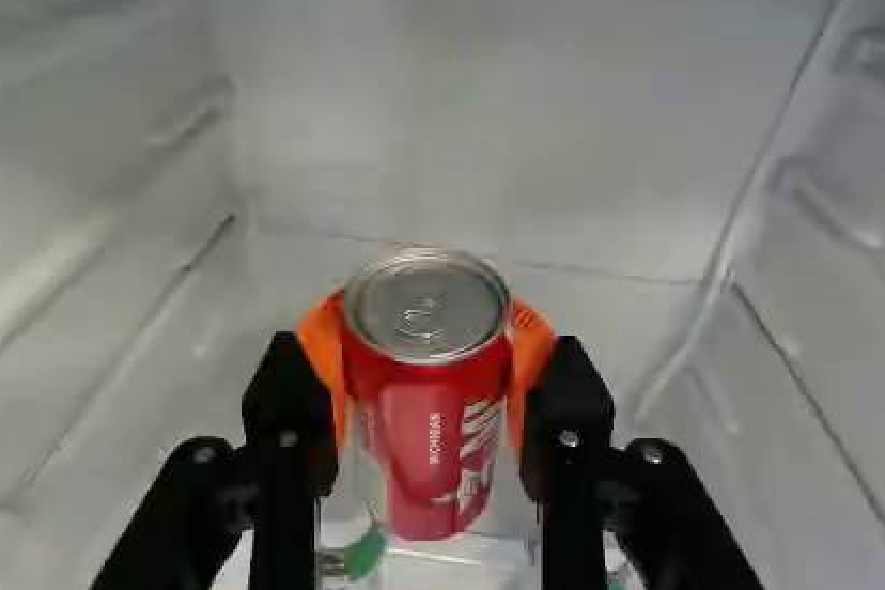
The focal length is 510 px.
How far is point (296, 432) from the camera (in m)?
0.124
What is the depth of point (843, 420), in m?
0.269
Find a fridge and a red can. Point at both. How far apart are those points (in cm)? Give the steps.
Fridge: at (148, 9), depth ≈ 24.8 cm
Red can: at (424, 313), depth ≈ 17.4 cm
Gap in the image plane ≈ 19.2 cm
Depth gap = 24.8 - 17.4 = 7.4 cm
Distance = √(gap in the image plane² + depth gap²) = √(19.2² + 7.4²) = 20.6 cm
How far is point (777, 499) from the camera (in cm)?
30.5
